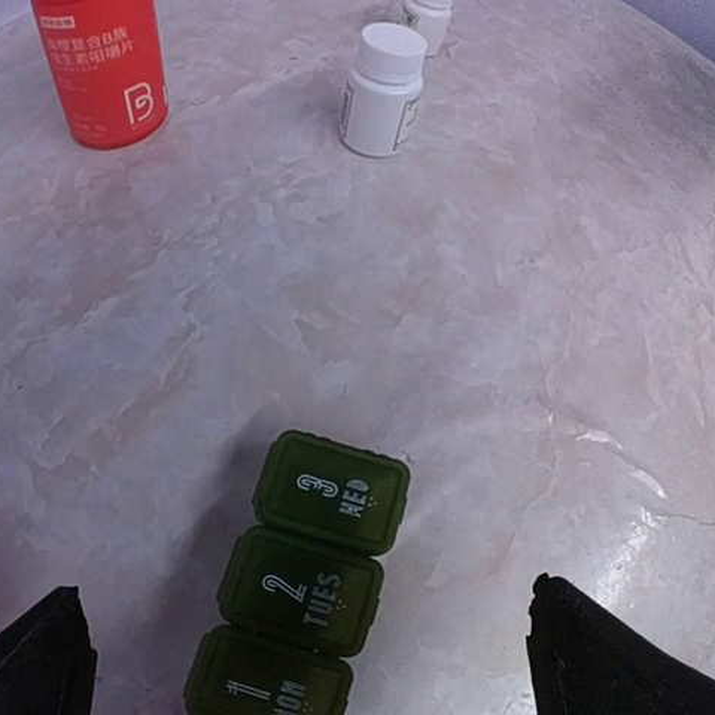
<question>Can you tell if the smaller white bottle @ <385, 81> is to the right of your hand? (Y/N)</question>
<answer>Y</answer>
<question>The gripper should back off from the red bottle @ <103, 51>; which way should it move sideways?</question>
<answer>right</answer>
